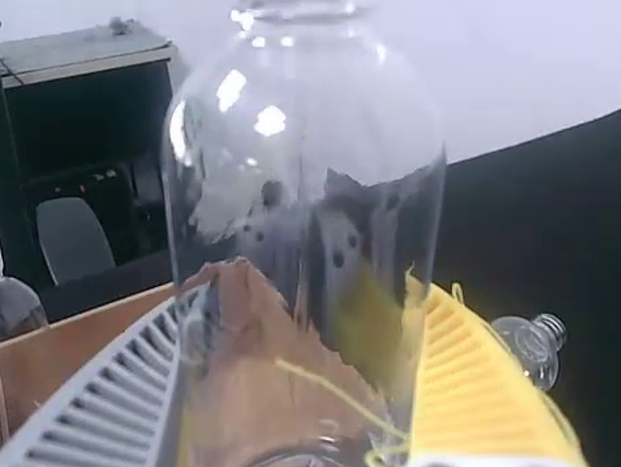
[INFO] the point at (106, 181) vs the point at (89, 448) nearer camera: the point at (89, 448)
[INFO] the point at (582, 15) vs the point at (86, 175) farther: the point at (86, 175)
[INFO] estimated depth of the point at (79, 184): 55.5 inches
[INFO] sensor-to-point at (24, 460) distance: 3.2 inches
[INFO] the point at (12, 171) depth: 17.1 inches
